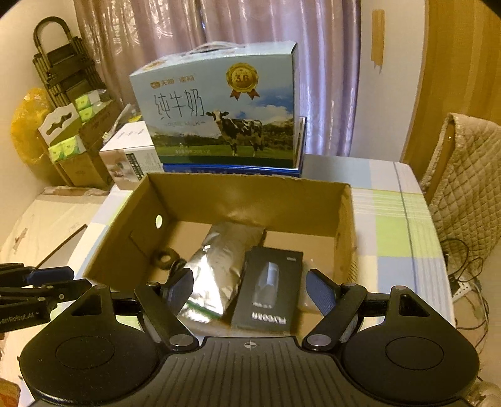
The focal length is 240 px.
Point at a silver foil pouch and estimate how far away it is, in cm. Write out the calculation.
Position in the image: (216, 265)
Endpoints: (190, 258), (240, 280)
Size in pixels = √((240 - 190)² + (280 - 258)²) = 55 px
True size ≈ 8.0 cm
Depth = focal length × true size / size in pixels = 240 × 8.0 / 55 = 34.9 cm
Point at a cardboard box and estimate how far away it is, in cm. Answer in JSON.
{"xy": [209, 106], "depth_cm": 33.9}
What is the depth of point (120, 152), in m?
0.46
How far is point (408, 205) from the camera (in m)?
0.43
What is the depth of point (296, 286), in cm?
31.0
